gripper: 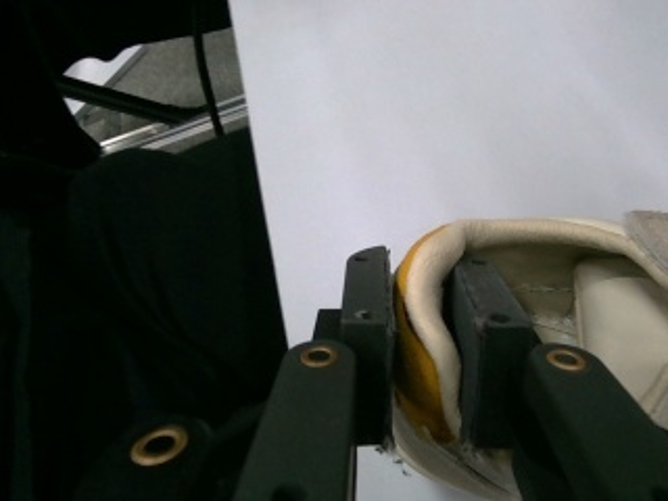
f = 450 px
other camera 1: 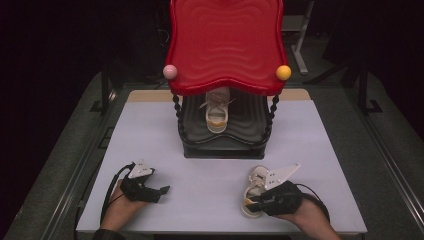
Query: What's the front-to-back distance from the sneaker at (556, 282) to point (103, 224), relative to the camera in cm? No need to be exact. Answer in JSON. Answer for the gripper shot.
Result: {"estimate_cm": 20}
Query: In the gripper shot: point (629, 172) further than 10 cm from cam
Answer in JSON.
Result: {"estimate": true}
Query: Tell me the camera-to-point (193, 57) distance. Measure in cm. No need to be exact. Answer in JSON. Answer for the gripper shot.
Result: {"estimate_cm": 143}
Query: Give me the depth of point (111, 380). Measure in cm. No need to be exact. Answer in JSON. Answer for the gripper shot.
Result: {"estimate_cm": 27}
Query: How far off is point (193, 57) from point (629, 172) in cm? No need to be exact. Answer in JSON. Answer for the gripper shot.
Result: {"estimate_cm": 149}
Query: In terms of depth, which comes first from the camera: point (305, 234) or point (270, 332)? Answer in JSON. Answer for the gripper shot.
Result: {"estimate": "point (305, 234)"}
